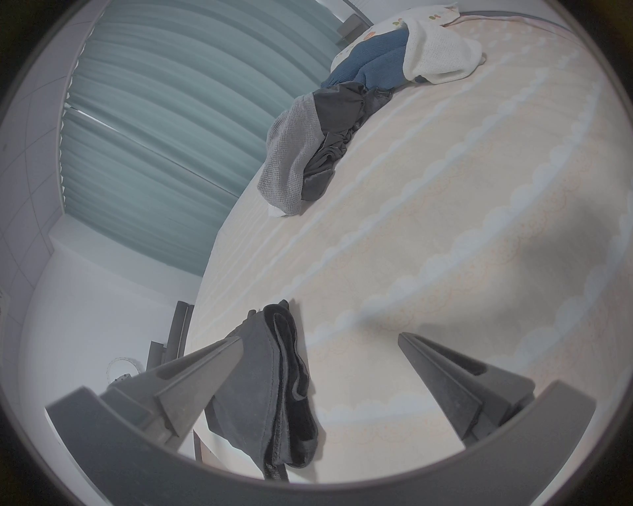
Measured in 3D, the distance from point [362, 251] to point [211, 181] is 171.7 cm.
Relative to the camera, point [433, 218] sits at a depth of 11.9 cm.
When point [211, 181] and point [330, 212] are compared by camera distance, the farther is point [211, 181].
